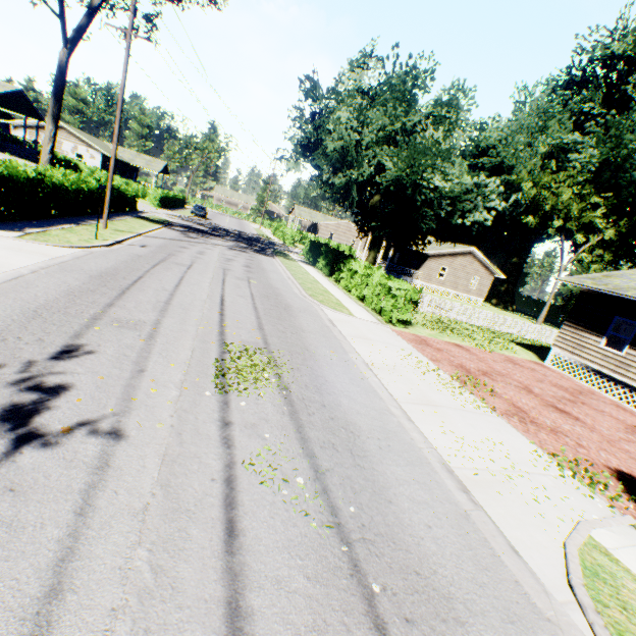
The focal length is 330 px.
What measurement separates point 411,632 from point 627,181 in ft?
156

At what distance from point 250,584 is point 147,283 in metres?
9.72

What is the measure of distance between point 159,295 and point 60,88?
17949 mm

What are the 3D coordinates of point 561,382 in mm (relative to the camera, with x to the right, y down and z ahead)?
(11070, 2944, 14836)

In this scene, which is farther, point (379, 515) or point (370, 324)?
point (370, 324)

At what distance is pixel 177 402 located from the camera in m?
5.30

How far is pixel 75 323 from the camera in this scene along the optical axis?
22.1ft

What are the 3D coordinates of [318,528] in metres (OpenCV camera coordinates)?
(0.01, 2.46, 3.83)

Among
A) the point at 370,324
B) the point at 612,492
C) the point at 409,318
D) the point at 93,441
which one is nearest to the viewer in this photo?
the point at 93,441

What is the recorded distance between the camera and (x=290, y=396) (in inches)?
255

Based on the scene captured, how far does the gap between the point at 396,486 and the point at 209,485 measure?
107 inches

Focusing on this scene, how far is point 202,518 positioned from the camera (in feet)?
11.6

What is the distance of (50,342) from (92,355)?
29.8 inches

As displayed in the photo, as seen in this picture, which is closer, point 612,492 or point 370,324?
point 612,492

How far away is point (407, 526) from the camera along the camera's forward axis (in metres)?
4.24

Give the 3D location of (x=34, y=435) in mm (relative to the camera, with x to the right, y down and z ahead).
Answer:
(-3362, 1394, 3883)

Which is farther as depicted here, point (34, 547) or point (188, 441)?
point (188, 441)

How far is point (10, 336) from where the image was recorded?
5.62 meters

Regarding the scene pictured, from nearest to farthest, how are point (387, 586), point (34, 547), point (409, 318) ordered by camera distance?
point (34, 547) < point (387, 586) < point (409, 318)

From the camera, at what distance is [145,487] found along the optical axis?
3.67 m

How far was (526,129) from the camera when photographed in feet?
140

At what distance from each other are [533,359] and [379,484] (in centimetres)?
1761

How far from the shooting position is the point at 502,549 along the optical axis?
4344mm
